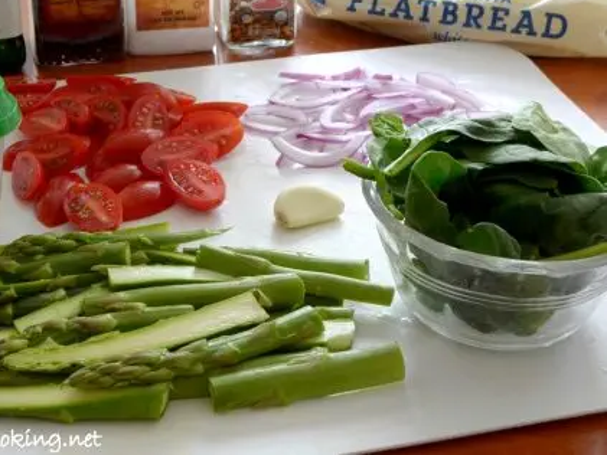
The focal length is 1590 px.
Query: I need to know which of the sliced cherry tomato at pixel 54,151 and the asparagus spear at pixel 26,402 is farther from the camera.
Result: sliced cherry tomato
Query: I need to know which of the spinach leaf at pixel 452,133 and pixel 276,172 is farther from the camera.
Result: pixel 276,172
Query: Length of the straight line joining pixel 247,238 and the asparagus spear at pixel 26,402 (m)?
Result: 0.152
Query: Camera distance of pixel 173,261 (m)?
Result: 0.663
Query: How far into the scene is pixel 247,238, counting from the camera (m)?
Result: 0.702
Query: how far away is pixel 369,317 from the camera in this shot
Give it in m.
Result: 0.645
